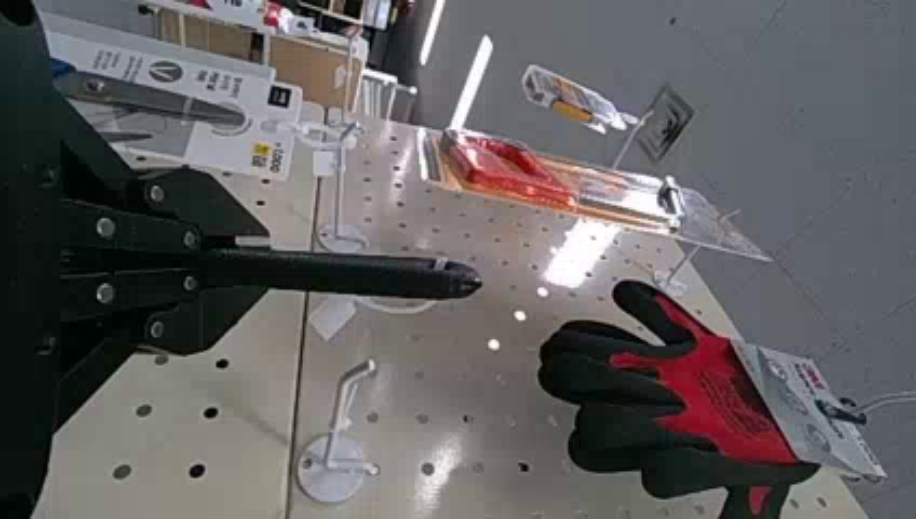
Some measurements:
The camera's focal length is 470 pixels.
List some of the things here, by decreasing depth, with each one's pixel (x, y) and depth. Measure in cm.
- white pegboard hook: [668, 282]; 46.9 cm
- white pegboard hook: [338, 236]; 35.0 cm
- red packaged tool: [485, 163]; 31.7 cm
- white pegboard hook: [331, 468]; 22.9 cm
- red and black glove: [685, 414]; 21.0 cm

